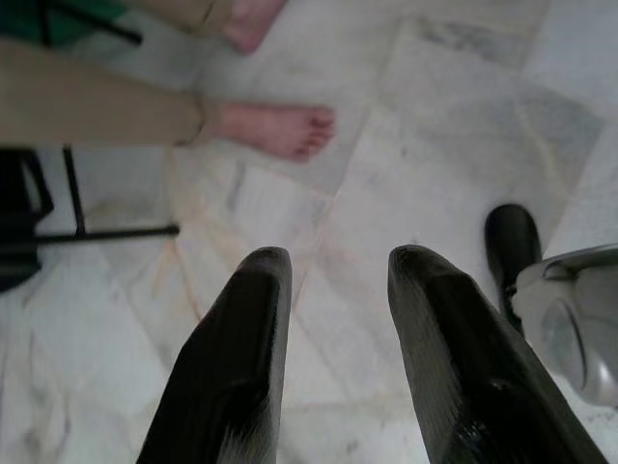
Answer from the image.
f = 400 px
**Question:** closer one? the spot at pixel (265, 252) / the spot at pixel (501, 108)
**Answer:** The spot at pixel (265, 252) is closest.

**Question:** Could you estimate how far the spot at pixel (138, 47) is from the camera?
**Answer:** Close to 851 millimetres.

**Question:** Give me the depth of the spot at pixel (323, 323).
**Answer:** The camera is 689 millimetres from the spot at pixel (323, 323).

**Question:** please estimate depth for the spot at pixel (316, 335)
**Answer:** Estimated at 694 millimetres.

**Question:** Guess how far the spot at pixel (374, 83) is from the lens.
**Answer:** Roughly 648 millimetres from the viewpoint.

